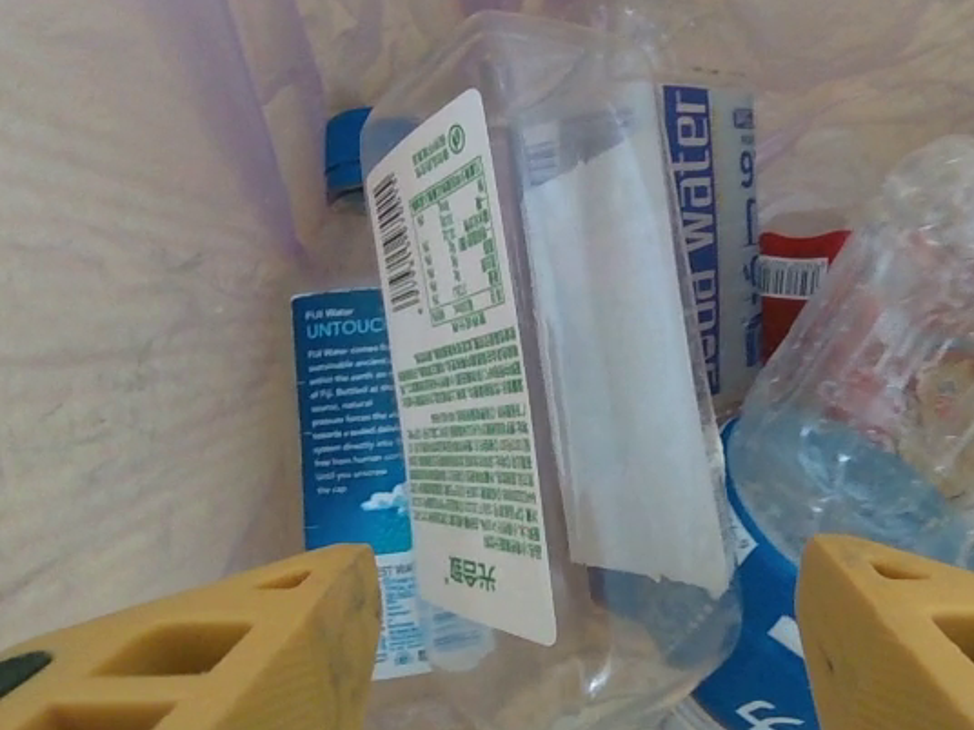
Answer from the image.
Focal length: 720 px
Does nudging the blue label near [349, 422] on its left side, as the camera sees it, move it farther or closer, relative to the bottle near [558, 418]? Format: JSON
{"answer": "closer"}
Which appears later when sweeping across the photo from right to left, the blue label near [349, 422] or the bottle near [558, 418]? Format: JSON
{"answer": "the blue label"}
